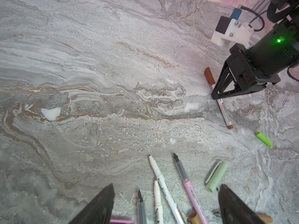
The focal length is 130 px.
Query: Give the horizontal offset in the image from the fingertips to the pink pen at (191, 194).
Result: 4.0cm to the right
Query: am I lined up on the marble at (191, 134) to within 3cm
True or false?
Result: False
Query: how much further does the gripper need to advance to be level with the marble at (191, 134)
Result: 14.5cm
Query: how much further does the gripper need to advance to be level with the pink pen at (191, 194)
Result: 6.6cm
